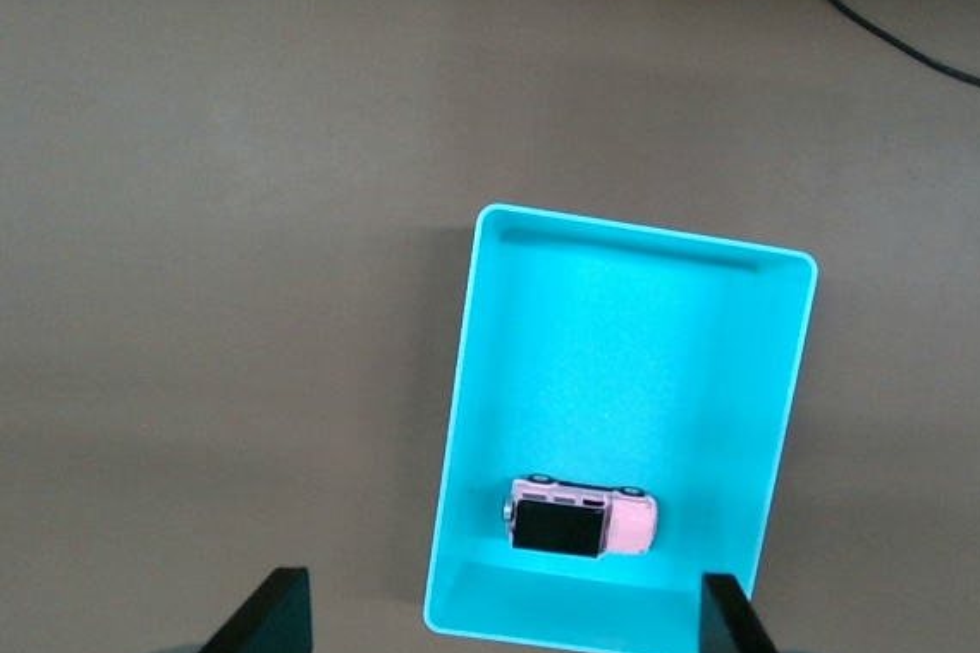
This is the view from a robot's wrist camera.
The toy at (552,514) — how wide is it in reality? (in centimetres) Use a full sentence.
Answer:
The width of the toy at (552,514) is 5.7 centimetres.
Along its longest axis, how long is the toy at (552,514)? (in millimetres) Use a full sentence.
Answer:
End to end, the toy at (552,514) spans about 129 millimetres.
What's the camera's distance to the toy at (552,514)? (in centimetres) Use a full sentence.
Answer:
Relative to the camera, the toy at (552,514) sits at a depth of 53.7 centimetres.
